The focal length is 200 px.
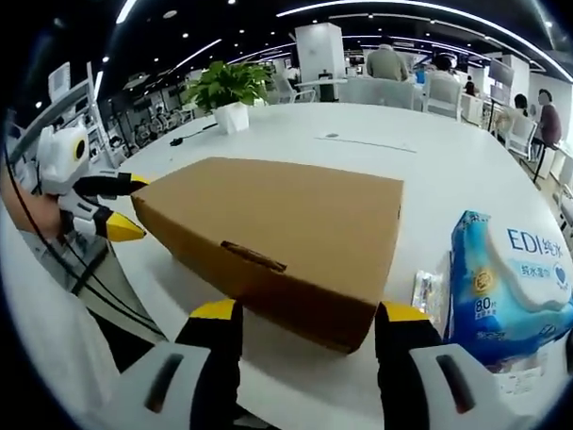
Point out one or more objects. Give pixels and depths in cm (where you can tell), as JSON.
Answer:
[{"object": "potted plant", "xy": [226, 88], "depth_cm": 63.3}, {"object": "small clear wrapper", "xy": [425, 290]}]

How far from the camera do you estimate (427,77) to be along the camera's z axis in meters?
1.400

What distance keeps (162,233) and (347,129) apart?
2.000 feet

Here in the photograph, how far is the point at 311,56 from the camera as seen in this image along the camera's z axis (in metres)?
4.071

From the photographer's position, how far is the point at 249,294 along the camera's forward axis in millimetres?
117

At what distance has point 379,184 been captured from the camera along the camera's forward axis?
154 millimetres

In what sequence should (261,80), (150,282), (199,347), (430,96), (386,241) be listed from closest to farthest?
(199,347)
(386,241)
(150,282)
(261,80)
(430,96)

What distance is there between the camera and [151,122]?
4866 millimetres

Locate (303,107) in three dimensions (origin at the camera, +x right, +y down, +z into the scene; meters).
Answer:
(0.087, -0.590, 0.981)

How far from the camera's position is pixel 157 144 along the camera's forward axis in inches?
45.85

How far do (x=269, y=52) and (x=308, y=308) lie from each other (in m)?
7.259

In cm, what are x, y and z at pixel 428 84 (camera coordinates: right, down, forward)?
(152.5, -146.3, 141.4)

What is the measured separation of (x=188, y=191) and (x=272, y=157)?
1.115 ft

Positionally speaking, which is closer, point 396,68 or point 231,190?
point 231,190

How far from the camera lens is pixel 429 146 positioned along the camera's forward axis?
17.08 inches

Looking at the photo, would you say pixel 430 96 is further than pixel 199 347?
Yes

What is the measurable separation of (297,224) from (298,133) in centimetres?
57.0

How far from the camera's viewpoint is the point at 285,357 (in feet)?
0.505
